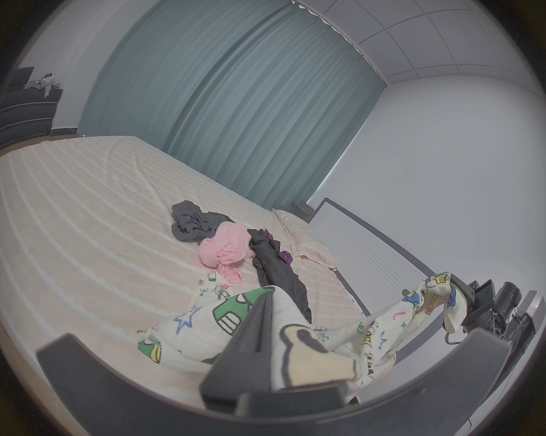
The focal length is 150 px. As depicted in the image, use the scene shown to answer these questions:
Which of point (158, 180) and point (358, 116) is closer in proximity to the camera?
point (158, 180)

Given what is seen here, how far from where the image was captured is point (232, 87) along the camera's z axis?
3.836 feet

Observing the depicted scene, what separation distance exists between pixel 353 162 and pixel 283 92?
108.9cm

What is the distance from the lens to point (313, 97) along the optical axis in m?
1.352

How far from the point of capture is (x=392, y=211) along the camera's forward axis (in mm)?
887

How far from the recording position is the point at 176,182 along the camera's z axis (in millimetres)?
753

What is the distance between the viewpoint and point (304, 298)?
44.9 cm

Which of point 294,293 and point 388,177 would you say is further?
point 388,177

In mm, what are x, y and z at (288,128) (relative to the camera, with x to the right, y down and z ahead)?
(186, -987, 1464)

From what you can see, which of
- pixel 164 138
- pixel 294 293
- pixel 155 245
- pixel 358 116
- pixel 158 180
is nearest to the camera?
pixel 155 245

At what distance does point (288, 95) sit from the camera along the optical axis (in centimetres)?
130.5

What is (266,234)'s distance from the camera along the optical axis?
89.9 cm

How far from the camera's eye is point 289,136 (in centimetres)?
151.1

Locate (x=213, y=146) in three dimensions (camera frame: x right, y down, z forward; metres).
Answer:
(-0.609, -0.756, 1.397)

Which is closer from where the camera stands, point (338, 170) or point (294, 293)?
point (294, 293)

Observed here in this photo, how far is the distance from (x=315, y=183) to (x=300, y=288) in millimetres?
1603

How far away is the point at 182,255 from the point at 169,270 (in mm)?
77

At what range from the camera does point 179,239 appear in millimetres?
430

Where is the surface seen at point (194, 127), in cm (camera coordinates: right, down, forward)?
(-79.9, -94.0, 126.8)

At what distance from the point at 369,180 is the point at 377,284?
3.019 ft

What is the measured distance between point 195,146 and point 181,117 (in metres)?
0.356

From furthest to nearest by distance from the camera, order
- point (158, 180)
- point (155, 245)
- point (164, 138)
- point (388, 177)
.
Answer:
point (164, 138) → point (388, 177) → point (158, 180) → point (155, 245)

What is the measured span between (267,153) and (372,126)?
1.342 metres
